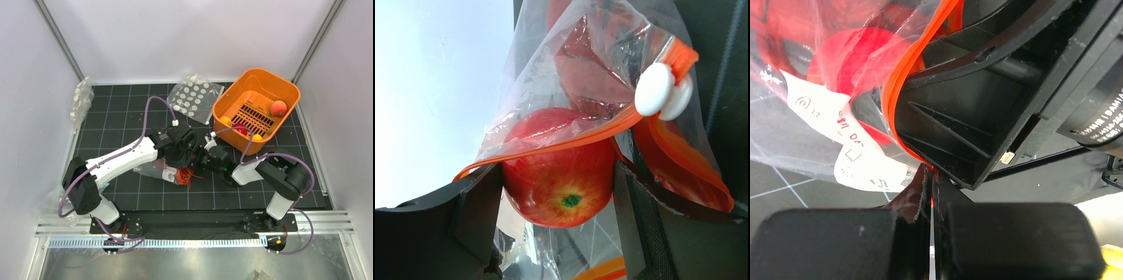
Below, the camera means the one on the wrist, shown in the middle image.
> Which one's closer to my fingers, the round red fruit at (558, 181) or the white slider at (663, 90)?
round red fruit
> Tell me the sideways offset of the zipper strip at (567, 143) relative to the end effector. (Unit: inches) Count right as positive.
0.2
